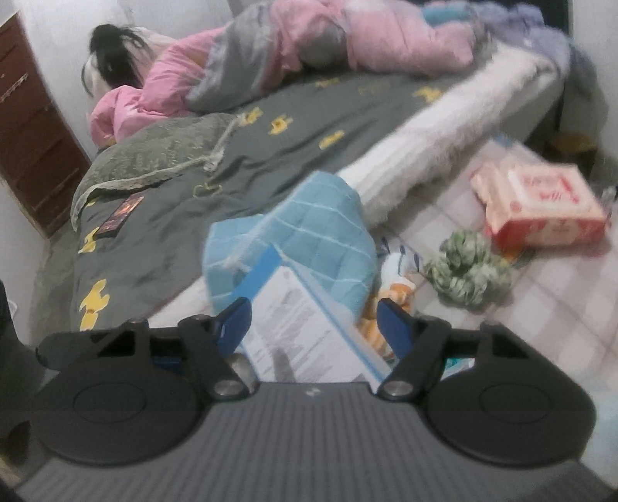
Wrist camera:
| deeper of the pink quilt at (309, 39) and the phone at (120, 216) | pink quilt |
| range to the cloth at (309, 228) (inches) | 10.2 |
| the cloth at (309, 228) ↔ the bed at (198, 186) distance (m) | 0.292 |
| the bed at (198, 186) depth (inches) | 18.2 |
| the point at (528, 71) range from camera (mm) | 553 |
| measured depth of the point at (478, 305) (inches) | 10.4 |
